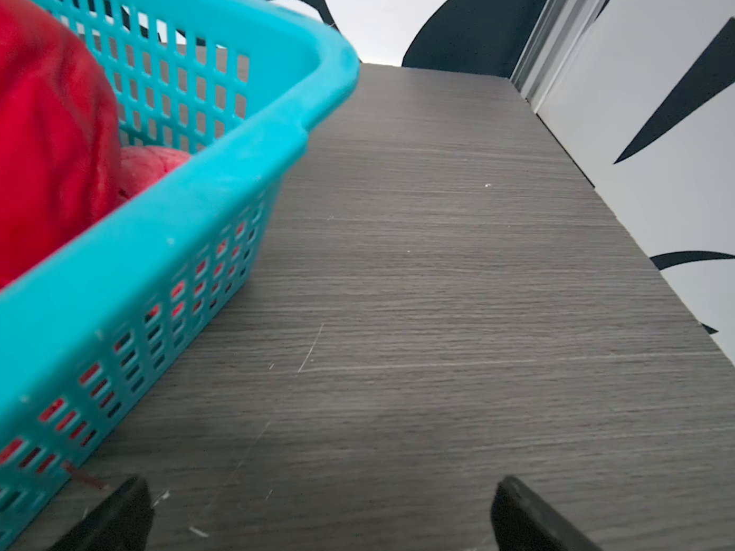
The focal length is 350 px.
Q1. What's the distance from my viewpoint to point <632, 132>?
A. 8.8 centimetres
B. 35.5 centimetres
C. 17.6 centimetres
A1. B

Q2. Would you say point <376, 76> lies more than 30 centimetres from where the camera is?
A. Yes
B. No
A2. A

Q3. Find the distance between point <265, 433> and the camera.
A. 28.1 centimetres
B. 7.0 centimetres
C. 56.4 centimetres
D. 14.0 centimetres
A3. D

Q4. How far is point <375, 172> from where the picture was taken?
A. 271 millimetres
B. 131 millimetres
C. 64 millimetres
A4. A

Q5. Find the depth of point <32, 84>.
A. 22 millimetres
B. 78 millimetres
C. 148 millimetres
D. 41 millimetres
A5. B

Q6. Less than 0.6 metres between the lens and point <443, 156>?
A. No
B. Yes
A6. B

